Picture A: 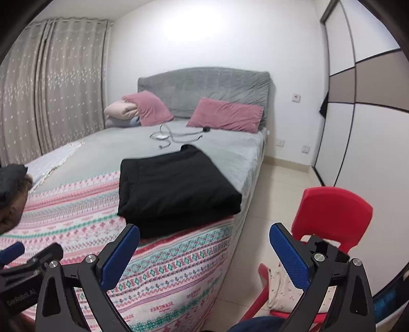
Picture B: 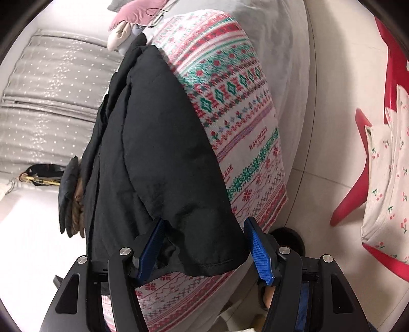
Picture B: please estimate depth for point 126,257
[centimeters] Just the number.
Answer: 6.7
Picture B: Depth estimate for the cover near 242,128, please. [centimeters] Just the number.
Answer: 15.9
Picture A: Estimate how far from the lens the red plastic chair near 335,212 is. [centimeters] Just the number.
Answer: 33.5
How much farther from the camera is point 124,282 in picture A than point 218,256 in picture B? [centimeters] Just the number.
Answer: 11.1
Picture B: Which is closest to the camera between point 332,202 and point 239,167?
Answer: point 239,167
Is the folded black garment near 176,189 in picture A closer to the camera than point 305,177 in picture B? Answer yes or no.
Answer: yes
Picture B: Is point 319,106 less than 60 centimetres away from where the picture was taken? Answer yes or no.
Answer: yes
